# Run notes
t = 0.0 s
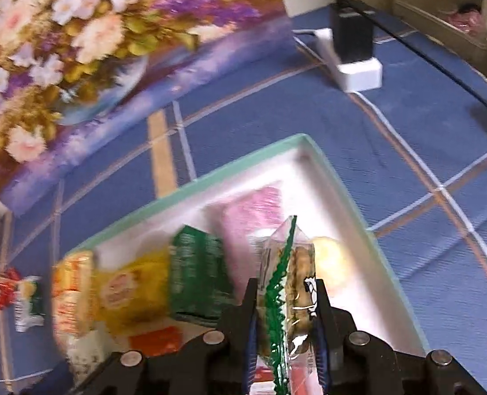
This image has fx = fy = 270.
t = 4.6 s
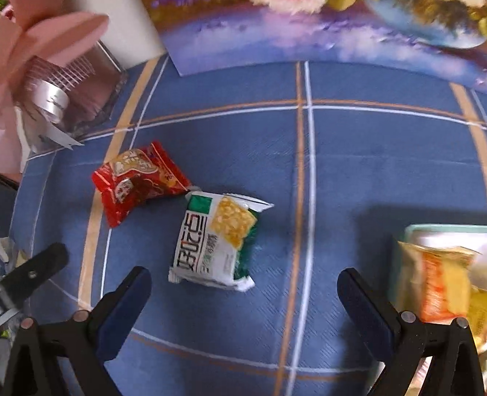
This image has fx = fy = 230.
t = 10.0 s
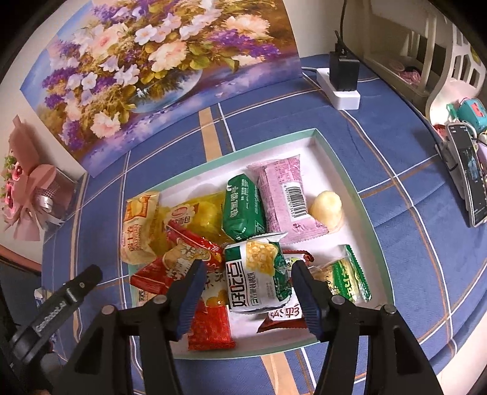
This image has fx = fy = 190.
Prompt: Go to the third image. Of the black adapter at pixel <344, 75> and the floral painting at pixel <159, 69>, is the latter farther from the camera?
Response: yes

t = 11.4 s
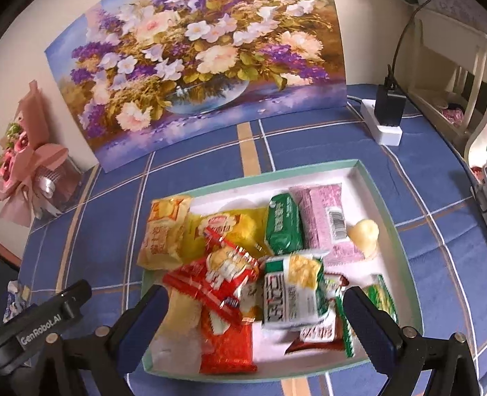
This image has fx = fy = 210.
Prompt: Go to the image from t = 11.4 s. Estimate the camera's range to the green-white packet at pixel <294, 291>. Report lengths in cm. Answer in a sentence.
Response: I'd say 15.5 centimeters.

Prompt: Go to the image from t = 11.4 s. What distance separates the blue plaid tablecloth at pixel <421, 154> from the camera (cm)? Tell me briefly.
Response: 26.7 centimeters or so.

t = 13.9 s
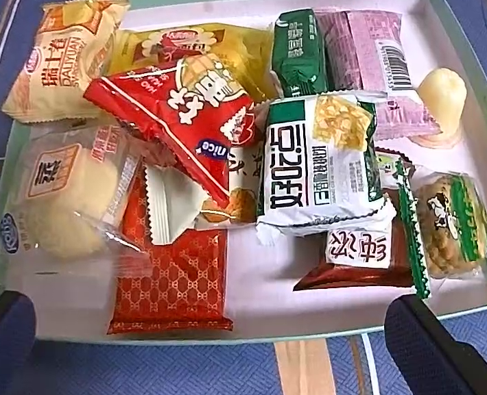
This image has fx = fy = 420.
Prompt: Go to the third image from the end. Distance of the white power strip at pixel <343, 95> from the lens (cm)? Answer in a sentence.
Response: It's about 23.3 centimeters away.

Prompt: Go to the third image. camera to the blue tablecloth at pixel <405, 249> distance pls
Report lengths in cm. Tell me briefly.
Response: Somewhere near 15.8 centimeters.

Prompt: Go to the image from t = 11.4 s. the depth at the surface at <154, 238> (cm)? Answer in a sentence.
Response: That's 21.7 centimeters.

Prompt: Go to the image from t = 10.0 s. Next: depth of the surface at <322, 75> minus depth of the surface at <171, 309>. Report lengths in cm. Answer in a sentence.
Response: The gap is 19.2 centimeters.

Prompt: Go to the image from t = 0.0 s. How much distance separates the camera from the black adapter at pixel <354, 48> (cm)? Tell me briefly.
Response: About 24.1 centimeters from the camera.

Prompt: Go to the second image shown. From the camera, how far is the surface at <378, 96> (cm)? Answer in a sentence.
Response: The camera is 17.8 centimeters from the surface at <378, 96>.

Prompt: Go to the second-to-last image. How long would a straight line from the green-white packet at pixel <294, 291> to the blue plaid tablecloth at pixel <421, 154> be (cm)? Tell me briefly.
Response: Roughly 33.4 centimeters.

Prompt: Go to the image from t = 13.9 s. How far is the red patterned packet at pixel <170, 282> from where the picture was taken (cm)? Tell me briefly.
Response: Roughly 20.0 centimeters from the viewpoint.

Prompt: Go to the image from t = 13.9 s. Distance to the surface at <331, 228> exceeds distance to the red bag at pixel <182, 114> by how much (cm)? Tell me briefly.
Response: Close to 2.9 centimeters.

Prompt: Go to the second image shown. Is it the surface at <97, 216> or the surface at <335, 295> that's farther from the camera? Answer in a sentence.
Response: The surface at <97, 216> is deeper.

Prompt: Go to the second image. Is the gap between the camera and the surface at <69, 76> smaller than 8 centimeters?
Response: no

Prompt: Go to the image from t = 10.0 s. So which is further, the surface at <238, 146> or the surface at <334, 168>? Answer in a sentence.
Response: The surface at <238, 146> is the more distant one.

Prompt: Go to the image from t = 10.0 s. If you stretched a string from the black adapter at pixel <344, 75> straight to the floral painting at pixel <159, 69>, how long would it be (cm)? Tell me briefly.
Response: About 32.7 centimeters, straight-line.

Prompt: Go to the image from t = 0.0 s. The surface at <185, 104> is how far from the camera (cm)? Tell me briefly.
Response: Maybe 35.9 centimeters.

